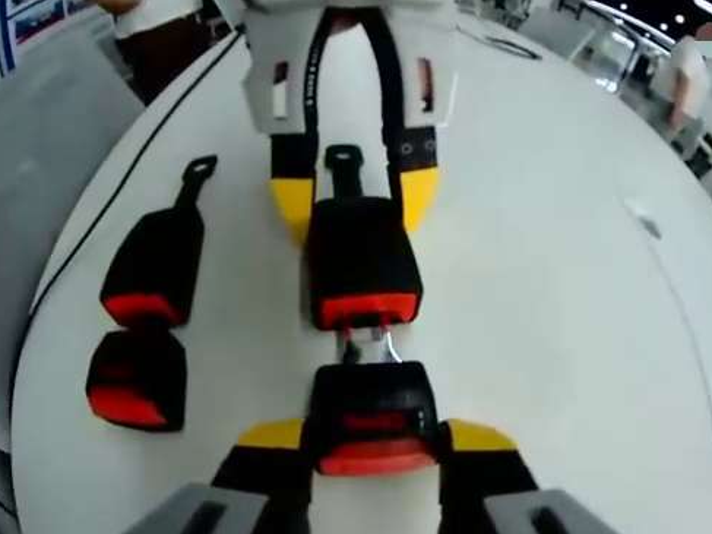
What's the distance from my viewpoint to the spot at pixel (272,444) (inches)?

~3.2 in.

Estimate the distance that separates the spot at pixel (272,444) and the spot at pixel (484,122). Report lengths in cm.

~34.7 cm.

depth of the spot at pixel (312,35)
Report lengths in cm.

~10.1 cm.

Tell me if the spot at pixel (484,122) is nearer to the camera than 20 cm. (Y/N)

N.

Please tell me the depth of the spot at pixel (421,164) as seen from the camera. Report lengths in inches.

~5.7 in.

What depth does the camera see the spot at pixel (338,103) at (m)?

~0.295 m.

